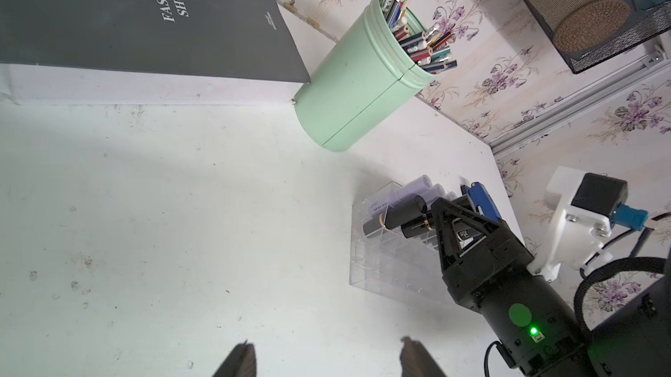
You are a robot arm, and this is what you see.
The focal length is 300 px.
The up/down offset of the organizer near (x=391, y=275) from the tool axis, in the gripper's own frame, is 18.3 centimeters down.
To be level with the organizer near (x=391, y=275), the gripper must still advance 23.4 centimeters.
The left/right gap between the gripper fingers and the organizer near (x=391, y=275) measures 7.7 centimeters right.
